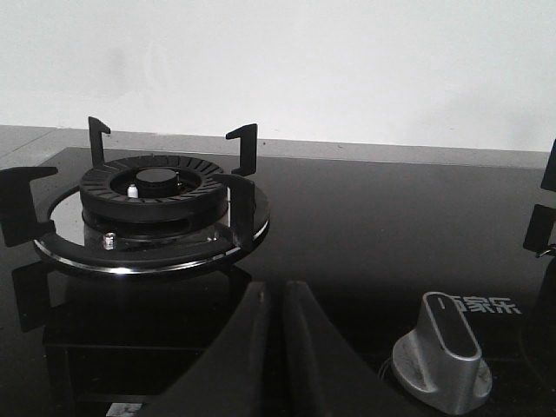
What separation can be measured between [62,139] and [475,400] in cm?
55.4

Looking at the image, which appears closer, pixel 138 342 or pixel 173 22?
pixel 138 342

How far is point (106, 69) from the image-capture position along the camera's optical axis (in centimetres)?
57.6

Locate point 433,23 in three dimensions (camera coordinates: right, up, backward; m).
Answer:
(0.198, 0.213, -0.550)

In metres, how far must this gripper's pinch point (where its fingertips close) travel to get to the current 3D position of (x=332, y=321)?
0.138

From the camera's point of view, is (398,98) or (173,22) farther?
(398,98)

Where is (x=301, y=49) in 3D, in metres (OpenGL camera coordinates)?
(0.029, 0.185, -0.562)

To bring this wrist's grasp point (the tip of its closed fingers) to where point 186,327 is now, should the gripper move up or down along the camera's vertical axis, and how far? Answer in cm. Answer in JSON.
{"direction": "down", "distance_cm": 4.2}

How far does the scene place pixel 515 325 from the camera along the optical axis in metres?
0.246

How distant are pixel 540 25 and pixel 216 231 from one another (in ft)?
1.669

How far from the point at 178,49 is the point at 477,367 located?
513 mm

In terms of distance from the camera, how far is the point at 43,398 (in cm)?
18.9

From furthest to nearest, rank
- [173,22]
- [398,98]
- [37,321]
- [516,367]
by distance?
[398,98] > [173,22] > [37,321] > [516,367]

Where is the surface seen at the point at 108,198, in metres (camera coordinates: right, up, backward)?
(-0.120, -0.005, -0.304)

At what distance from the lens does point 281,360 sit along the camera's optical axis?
97mm

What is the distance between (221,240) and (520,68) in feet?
1.608

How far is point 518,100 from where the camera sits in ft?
1.928

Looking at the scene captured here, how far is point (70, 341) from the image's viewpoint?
0.729ft

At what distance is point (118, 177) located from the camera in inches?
13.83

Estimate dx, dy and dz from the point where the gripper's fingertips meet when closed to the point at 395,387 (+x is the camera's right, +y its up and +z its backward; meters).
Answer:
(0.054, -0.057, -0.082)

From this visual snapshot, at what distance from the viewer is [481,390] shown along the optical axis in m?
0.186

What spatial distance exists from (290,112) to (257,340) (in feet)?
1.749

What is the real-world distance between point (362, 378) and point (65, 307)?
8.87 inches

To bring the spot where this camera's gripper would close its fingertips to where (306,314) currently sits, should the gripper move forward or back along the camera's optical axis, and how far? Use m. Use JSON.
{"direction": "back", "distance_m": 0.023}

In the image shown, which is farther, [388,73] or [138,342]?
[388,73]

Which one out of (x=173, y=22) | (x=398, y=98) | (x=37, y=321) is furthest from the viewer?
(x=398, y=98)

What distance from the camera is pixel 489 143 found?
612 millimetres
